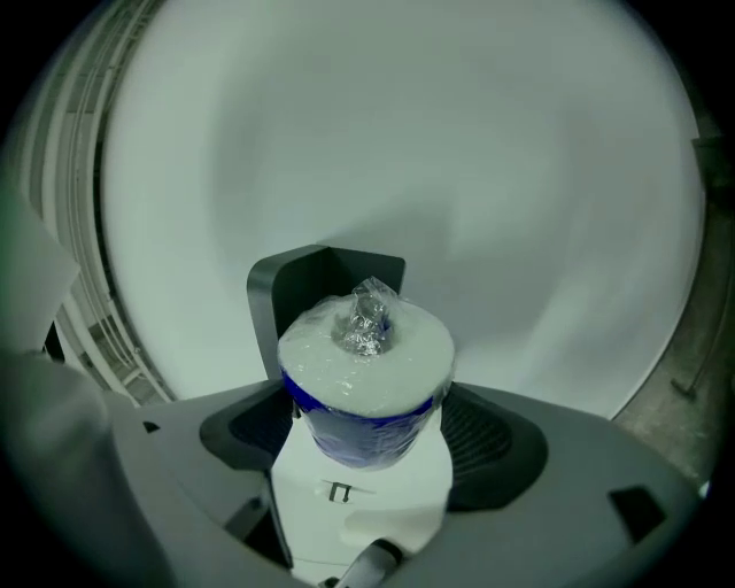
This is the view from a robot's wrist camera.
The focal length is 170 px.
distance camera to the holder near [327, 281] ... 17.9cm
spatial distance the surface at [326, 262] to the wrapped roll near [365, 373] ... 13.4cm
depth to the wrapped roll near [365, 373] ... 5.8cm
